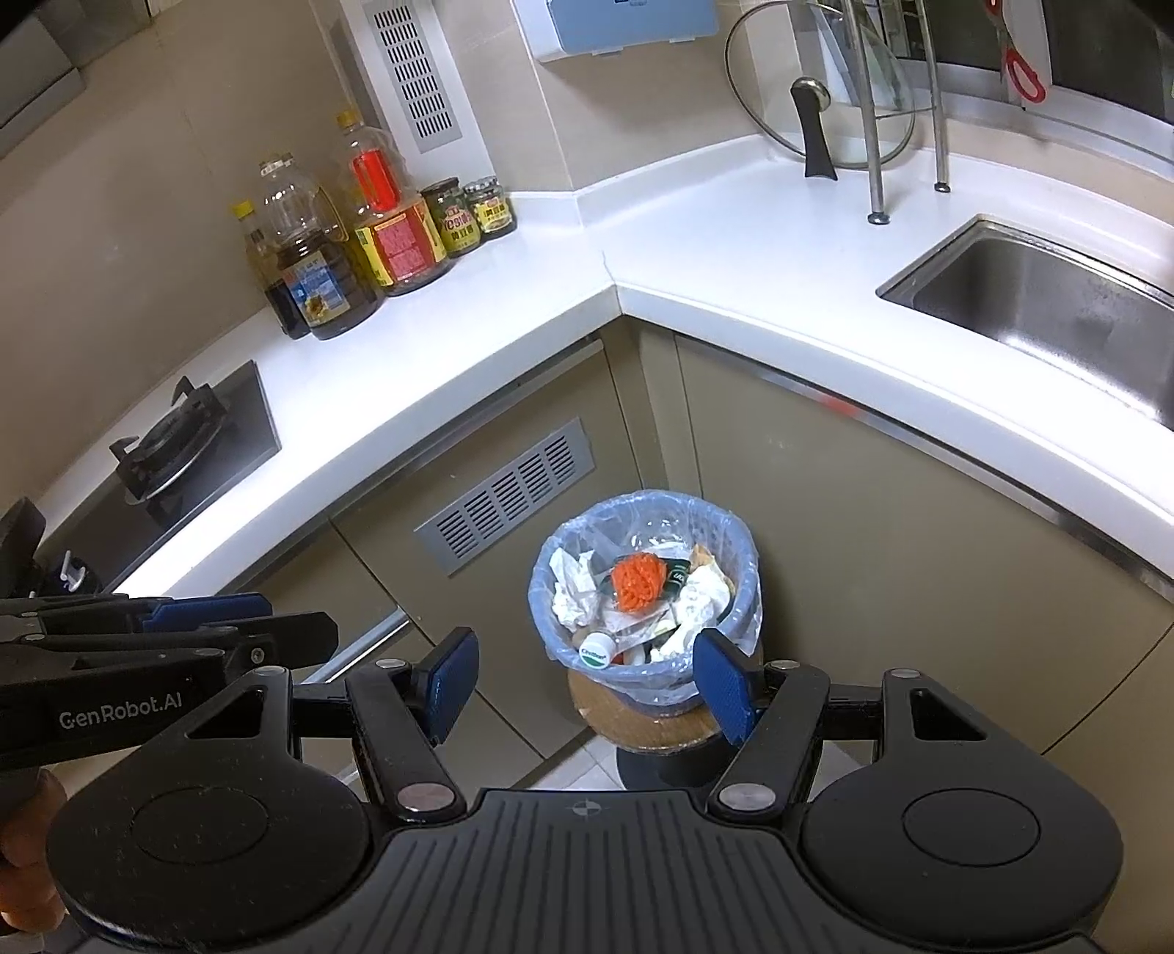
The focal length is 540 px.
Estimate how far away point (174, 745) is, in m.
0.053
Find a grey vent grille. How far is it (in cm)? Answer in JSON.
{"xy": [507, 498], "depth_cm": 58.2}
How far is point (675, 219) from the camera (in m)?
0.634
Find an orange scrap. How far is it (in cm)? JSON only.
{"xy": [637, 577], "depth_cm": 51.9}
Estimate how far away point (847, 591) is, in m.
0.519
